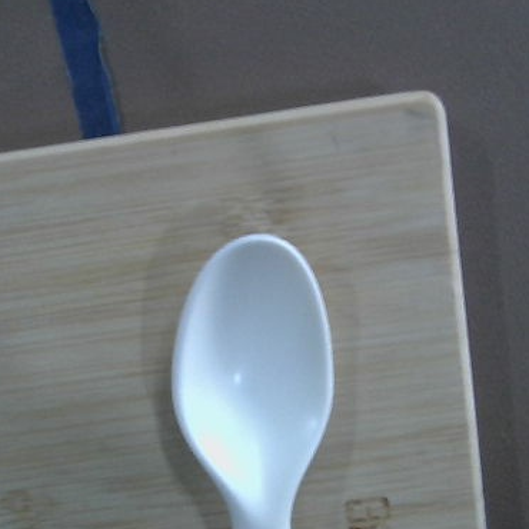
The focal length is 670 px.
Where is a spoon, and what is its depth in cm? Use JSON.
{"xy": [252, 368], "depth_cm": 15.7}
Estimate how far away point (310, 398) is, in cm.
15.7
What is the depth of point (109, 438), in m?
0.186
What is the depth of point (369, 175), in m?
0.178
